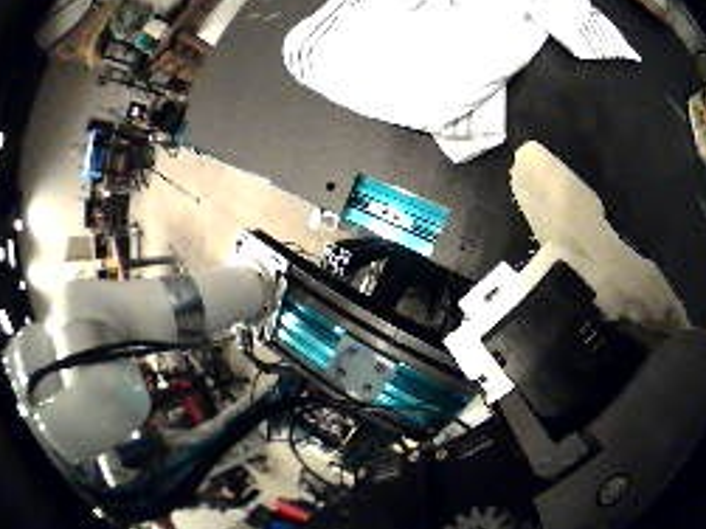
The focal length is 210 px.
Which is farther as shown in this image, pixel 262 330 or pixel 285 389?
pixel 285 389

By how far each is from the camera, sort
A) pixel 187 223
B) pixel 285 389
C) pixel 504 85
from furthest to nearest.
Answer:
pixel 187 223
pixel 285 389
pixel 504 85

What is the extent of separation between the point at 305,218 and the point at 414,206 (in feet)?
3.451

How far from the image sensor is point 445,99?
13.1 centimetres

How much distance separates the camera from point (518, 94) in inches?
4.58

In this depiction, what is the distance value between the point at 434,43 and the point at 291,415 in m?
0.646

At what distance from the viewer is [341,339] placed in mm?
314

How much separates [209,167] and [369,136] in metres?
2.011

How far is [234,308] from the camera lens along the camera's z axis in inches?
11.39

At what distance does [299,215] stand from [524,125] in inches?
46.00

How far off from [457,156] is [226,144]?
330 millimetres

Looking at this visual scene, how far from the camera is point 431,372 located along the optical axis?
266mm

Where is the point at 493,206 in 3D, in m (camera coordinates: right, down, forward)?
(0.115, -0.044, 0.149)

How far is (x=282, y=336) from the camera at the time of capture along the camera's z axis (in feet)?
1.226

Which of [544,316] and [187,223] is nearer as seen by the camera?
[544,316]

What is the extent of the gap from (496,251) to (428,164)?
94mm

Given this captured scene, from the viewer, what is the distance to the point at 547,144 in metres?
0.117

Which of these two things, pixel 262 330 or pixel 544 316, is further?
pixel 262 330

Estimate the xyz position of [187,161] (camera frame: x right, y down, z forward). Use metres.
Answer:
(-1.799, -1.013, 1.759)

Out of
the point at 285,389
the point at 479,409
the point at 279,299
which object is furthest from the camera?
the point at 285,389

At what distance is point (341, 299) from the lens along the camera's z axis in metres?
0.306

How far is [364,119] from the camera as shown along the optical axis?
0.181m

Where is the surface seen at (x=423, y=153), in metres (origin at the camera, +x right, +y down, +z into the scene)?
(0.062, -0.097, 0.165)
